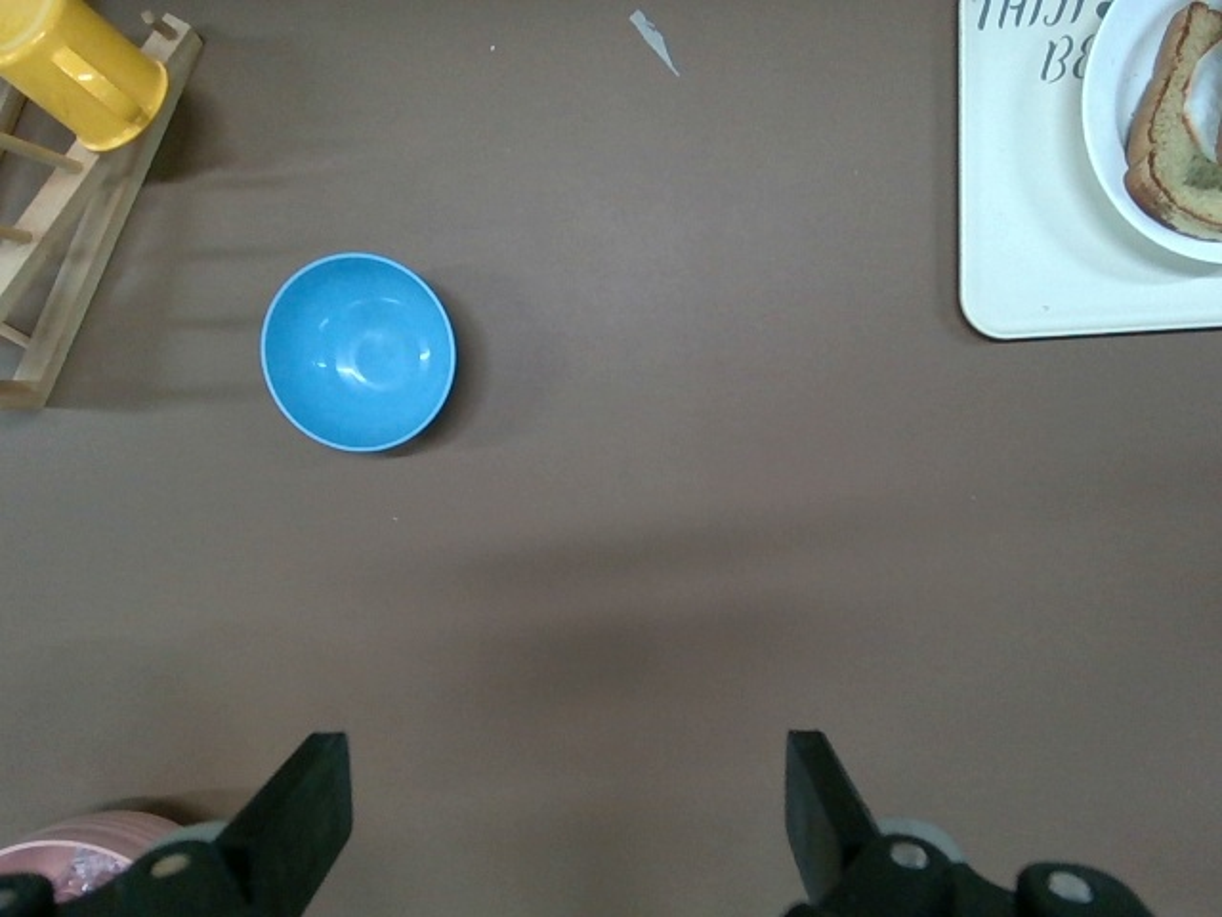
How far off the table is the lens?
56 cm
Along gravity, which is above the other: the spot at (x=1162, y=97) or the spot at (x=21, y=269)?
the spot at (x=21, y=269)
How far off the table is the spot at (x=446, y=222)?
0 cm
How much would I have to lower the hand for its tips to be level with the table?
40 cm
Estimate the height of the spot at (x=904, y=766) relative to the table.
0 cm
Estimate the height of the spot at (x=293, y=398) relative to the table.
5 cm
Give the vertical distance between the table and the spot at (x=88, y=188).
3 cm
